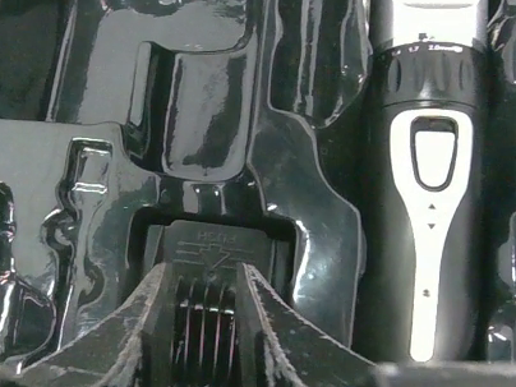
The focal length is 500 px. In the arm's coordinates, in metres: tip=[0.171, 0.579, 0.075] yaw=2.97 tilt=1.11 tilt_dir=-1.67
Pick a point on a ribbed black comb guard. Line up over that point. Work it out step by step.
Ribbed black comb guard: pixel (204, 335)
Spot straight below the gripper: (210, 281)
Gap right in the picture ≈ -0.002 m
Gap up in the picture ≈ -0.017 m
Picture right, in the arm's axes = (cos(yaw), sin(yaw)) = (cos(2.97), sin(2.97)) = (-0.985, 0.171)
Picture up, in the arm's axes = (-sin(yaw), cos(yaw)) = (-0.171, -0.985)
Move = gap right × picture right + gap up × picture up = -0.002 × (-0.985, 0.171) + (-0.017) × (-0.171, -0.985) = (0.005, 0.016) m
Goal = tip + move = (0.171, 0.579) + (0.005, 0.016) = (0.176, 0.595) m
Length of the move = √(0.005² + 0.016²) = 0.017 m
Already lined up (within 0.02 m)? 0.017 < 0.02, so yes
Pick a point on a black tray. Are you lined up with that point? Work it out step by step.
Black tray: pixel (190, 27)
Spot straight below the gripper: (210, 281)
Gap right in the picture ≈ -0.014 m
Gap up in the picture ≈ 0.117 m
Picture right, in the arm's axes = (cos(yaw), sin(yaw)) = (cos(2.97), sin(2.97)) = (-0.985, 0.171)
Picture up, in the arm's axes = (-sin(yaw), cos(yaw)) = (-0.171, -0.985)
Move = gap right × picture right + gap up × picture up = -0.014 × (-0.985, 0.171) + 0.117 × (-0.171, -0.985) = (-0.006, -0.118) m
Goal = tip + move = (0.171, 0.579) + (-0.006, -0.118) = (0.165, 0.461) m
Length of the move = √((-0.006)² + (-0.118)²) = 0.118 m
Lined up (within 0.02 m)? 0.118 ≥ 0.02, so no
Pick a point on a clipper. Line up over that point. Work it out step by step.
Clipper: pixel (432, 156)
Spot straight below the gripper: (210, 281)
Gap right in the picture ≈ 0.069 m
Gap up in the picture ≈ 0.035 m
Picture right, in the arm's axes = (cos(yaw), sin(yaw)) = (cos(2.97), sin(2.97)) = (-0.985, 0.171)
Picture up, in the arm's axes = (-sin(yaw), cos(yaw)) = (-0.171, -0.985)
Move = gap right × picture right + gap up × picture up = 0.069 × (-0.985, 0.171) + 0.035 × (-0.171, -0.985) = (-0.074, -0.023) m
Goal = tip + move = (0.171, 0.579) + (-0.074, -0.023) = (0.097, 0.556) m
Length of the move = √((-0.074)² + (-0.023)²) = 0.077 m
Already lined up (within 0.02 m)? 0.077 ≥ 0.02, so no
